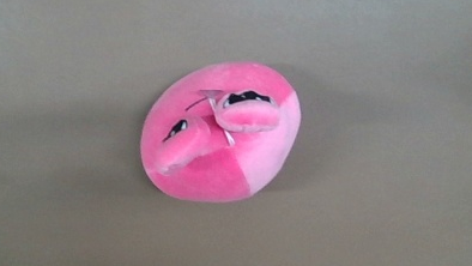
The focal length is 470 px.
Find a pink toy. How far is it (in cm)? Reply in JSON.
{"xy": [221, 131], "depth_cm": 44.0}
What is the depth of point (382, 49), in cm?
57.3
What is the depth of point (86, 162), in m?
0.620
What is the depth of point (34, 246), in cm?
64.4
